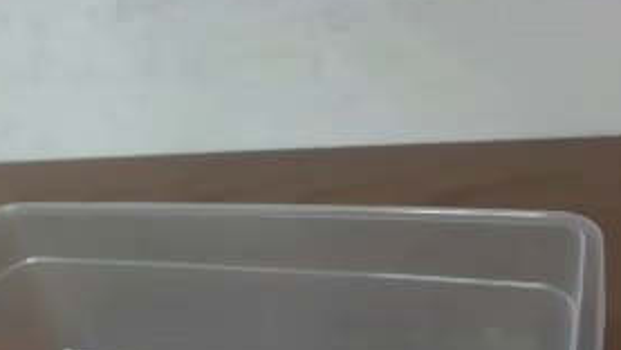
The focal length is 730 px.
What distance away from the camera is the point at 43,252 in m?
0.385

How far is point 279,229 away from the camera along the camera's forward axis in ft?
1.107

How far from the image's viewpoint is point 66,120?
738 millimetres

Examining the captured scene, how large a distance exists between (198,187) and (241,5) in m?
0.156

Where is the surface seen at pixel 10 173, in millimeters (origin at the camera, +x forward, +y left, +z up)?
(745, 310, 1)

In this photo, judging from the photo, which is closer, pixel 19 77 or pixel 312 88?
pixel 312 88

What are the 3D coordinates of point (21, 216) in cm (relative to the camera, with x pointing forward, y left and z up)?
(37.8, 15.2, -2.2)

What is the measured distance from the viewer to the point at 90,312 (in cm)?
39.7

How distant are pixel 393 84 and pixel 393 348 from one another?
0.317m

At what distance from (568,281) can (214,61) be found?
1.451ft

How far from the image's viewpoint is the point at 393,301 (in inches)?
13.10

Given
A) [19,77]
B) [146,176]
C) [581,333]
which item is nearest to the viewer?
[581,333]

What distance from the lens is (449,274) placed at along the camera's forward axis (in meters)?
0.315

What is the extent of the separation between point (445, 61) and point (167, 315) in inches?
12.91

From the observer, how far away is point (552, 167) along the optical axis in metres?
0.551

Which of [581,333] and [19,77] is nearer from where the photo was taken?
[581,333]

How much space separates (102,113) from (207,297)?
40.1cm

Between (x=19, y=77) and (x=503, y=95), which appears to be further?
(x=19, y=77)

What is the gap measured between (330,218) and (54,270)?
16.3 centimetres

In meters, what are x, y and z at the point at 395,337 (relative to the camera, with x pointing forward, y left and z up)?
(0.342, -0.040, -0.078)

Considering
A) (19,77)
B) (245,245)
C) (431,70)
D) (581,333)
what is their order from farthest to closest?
(19,77) > (431,70) > (245,245) > (581,333)

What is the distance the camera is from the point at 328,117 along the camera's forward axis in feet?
2.132

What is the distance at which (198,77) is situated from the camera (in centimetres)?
67.1
